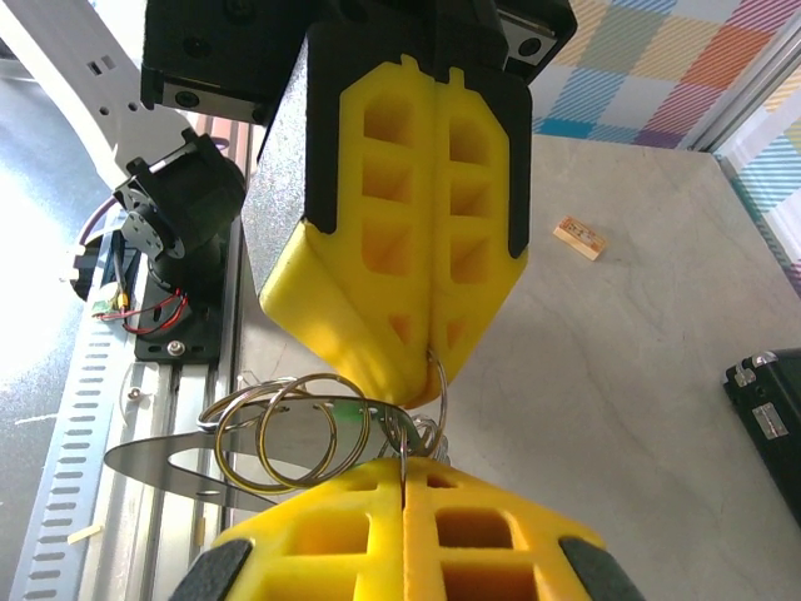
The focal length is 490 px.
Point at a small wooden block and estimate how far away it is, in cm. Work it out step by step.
Location: (571, 231)
Edge pixels: (559, 223), (601, 252)
Span in the image = √((601 − 559)² + (252 − 223)²) = 51 px
Real span ≈ 6.1 cm
Distance from the camera = focal length × real span ÷ span in the image = 490 × 6.1 ÷ 51 = 58.6 cm
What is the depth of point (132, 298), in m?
0.451
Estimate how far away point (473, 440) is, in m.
0.450
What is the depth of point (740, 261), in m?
0.662
